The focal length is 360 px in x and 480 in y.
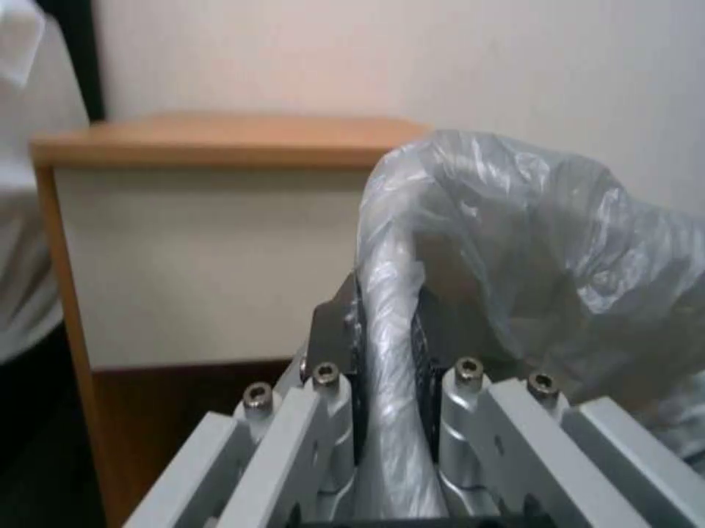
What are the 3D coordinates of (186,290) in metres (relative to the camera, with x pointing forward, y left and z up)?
(0.341, 0.156, -0.016)

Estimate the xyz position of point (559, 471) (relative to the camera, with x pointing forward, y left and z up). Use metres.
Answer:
(0.066, -0.038, -0.028)

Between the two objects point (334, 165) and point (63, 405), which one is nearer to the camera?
point (334, 165)

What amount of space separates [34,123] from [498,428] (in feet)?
1.63

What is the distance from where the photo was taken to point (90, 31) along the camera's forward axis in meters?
0.52

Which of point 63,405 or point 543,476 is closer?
point 543,476

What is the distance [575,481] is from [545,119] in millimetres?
763

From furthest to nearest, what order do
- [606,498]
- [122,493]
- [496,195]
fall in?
[122,493]
[496,195]
[606,498]

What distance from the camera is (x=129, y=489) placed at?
1.396ft

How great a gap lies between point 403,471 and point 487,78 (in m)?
0.68

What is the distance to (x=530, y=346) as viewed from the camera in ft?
0.60

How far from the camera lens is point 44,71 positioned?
404mm

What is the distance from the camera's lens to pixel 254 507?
6.5 centimetres

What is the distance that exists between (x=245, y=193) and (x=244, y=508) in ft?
0.93

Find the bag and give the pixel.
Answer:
(514, 243)

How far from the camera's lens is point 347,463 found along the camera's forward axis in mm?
99

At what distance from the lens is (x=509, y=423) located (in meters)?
0.08

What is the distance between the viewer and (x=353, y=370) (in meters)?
0.10
